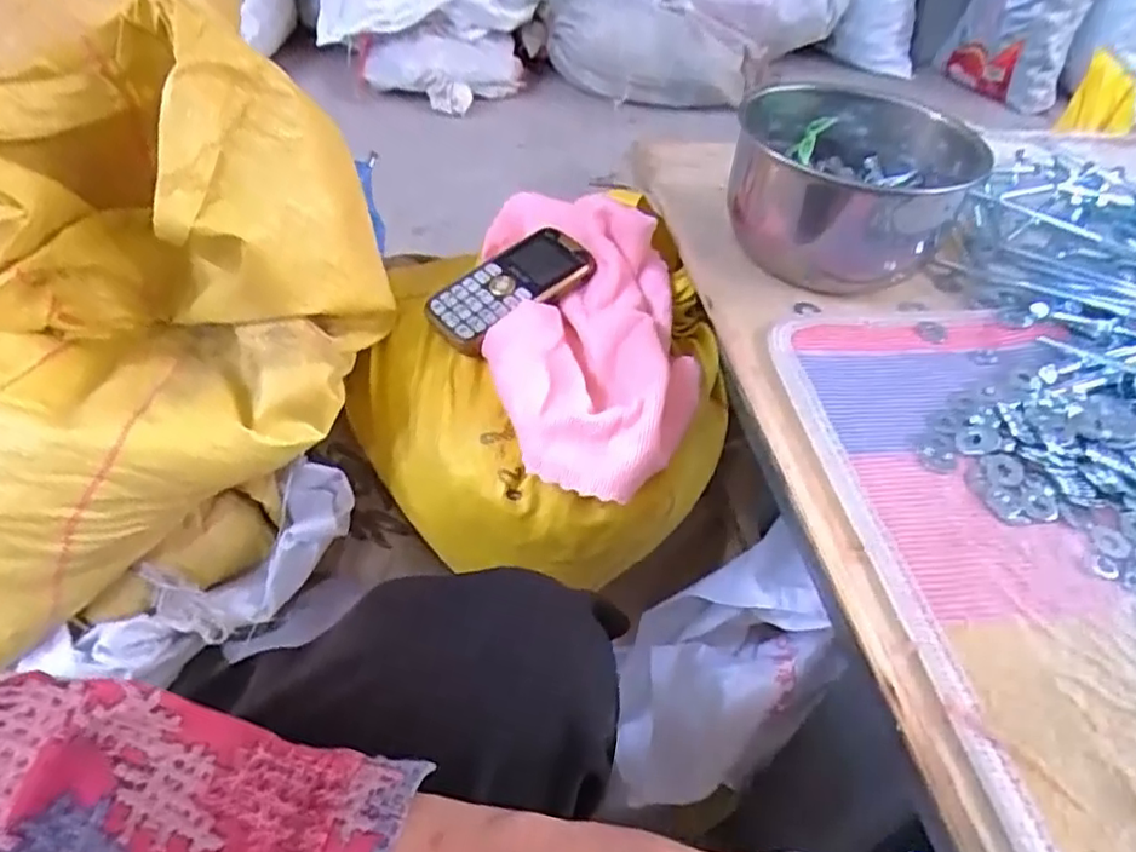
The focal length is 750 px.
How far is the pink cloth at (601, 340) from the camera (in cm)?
54.6
